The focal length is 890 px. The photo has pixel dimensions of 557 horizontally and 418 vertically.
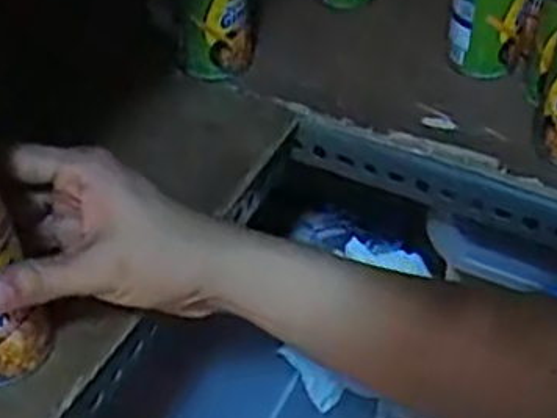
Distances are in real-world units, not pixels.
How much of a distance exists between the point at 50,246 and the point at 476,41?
31.0 cm

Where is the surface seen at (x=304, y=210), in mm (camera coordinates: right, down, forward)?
(24, 1, 817)

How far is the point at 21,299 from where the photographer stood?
0.408 metres

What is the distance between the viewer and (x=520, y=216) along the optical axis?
1.819 feet

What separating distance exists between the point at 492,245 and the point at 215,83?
0.221 metres

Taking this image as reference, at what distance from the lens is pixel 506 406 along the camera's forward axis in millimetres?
406

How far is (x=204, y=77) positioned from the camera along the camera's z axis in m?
0.625

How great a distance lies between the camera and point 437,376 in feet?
1.362

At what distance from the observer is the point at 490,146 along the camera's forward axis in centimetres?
55.7

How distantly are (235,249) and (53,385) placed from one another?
126 millimetres

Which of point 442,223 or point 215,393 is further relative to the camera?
point 215,393

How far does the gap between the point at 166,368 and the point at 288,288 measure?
290mm

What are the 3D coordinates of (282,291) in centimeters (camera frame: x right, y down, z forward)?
(0.2, 3.9, 42.1)

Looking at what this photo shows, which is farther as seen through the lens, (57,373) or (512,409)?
(57,373)

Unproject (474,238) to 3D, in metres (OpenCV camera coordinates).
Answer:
(0.134, 0.020, 0.598)

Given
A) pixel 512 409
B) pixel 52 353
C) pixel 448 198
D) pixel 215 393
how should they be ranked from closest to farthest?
pixel 512 409
pixel 52 353
pixel 448 198
pixel 215 393

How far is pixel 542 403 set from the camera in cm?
39.7

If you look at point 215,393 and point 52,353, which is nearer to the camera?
point 52,353

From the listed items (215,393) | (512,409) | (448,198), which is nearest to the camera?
(512,409)

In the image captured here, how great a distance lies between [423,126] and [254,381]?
0.242 metres

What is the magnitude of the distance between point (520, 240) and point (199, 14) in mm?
262

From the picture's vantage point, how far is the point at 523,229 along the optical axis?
22.15 inches

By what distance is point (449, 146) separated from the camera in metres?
0.559
